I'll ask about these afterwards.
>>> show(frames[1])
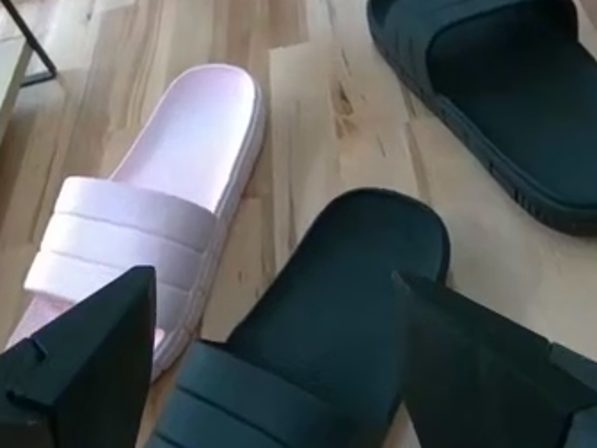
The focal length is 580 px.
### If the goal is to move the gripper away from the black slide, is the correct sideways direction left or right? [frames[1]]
left

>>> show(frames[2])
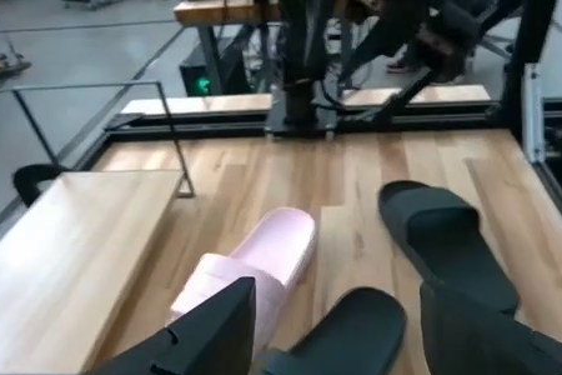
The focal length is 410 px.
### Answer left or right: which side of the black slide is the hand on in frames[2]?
left

